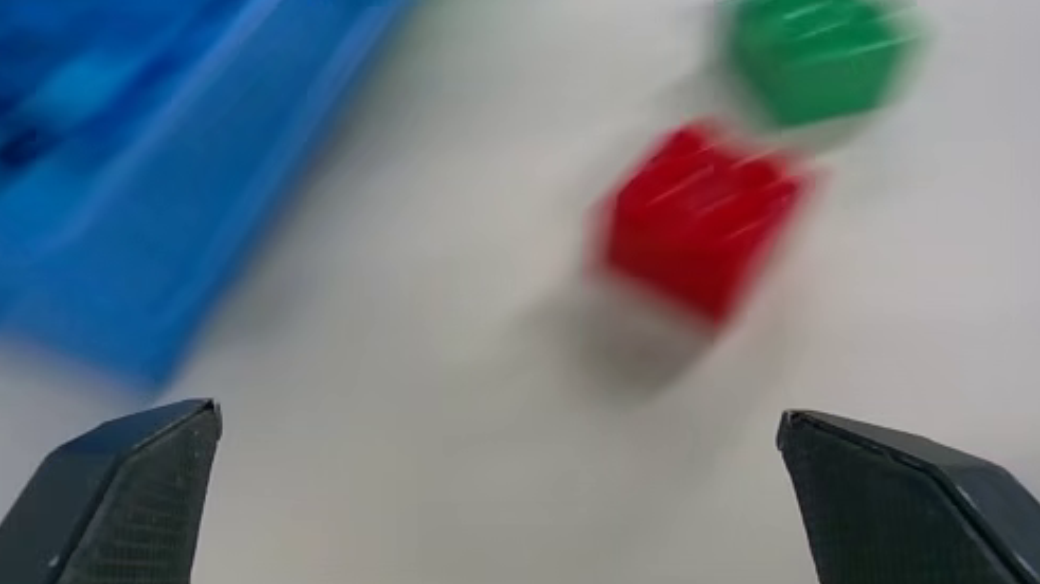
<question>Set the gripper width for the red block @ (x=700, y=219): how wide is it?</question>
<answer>approximately 2.9 centimeters</answer>
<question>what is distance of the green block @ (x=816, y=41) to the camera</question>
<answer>approximately 18.7 centimeters</answer>
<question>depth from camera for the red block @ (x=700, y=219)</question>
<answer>approximately 15.8 centimeters</answer>
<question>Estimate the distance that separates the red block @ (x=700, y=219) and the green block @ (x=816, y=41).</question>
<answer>approximately 6.5 centimeters</answer>
